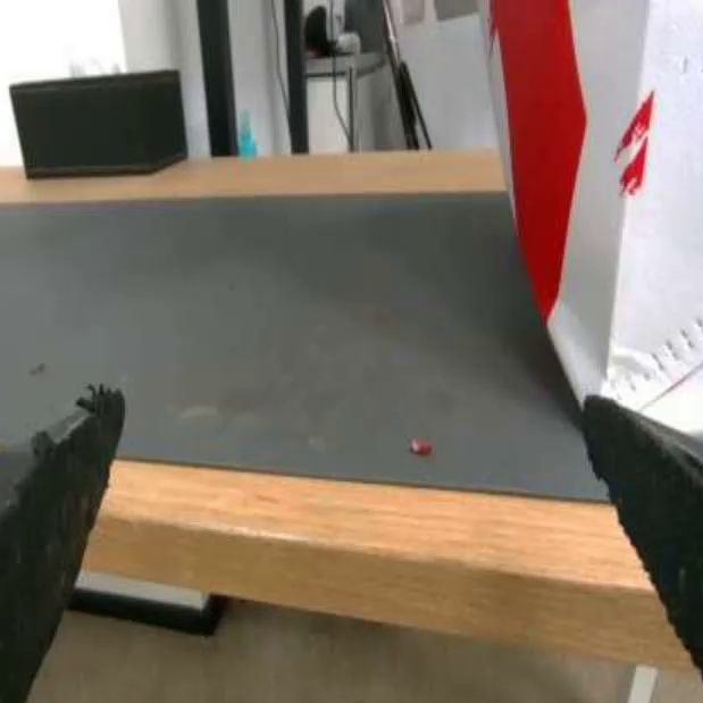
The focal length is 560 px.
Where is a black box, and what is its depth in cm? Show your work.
Position in the image: (117, 123)
Edges: (19, 134), (183, 118)
Size in the image = √((183 − 19)² + (134 − 118)²) = 165 px
Physical size ≈ 22.8 cm
Depth = focal length × physical size ÷ size in the image = 560 × 22.8 ÷ 165 = 77.4 cm
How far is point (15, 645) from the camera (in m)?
0.084
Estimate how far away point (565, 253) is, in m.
0.237
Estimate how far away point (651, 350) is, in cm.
21.3
